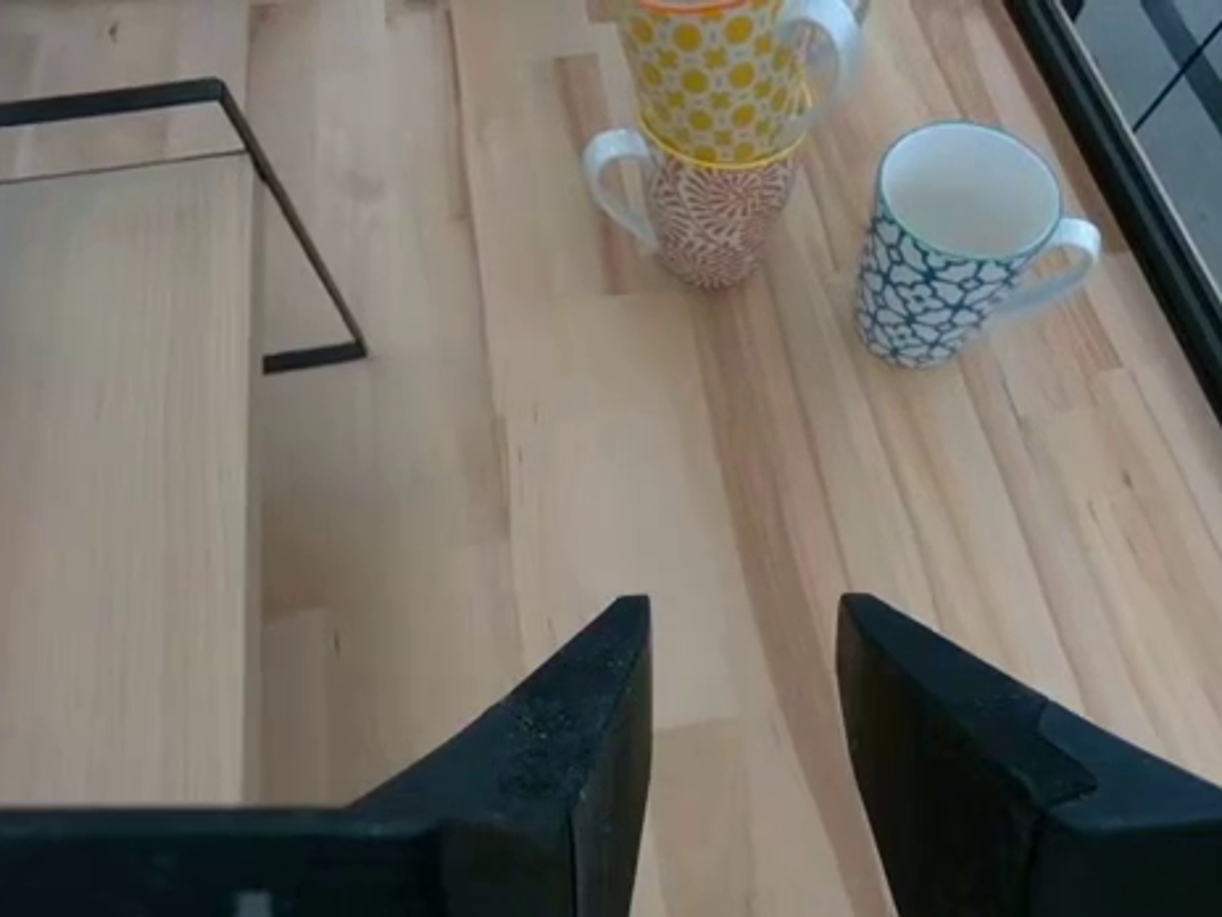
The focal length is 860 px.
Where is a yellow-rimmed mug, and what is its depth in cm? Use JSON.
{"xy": [712, 51], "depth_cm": 34.8}
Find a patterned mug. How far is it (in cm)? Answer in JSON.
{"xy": [970, 222], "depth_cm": 41.4}
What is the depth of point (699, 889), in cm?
36.9
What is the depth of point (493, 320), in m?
0.488
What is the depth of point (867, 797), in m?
0.095
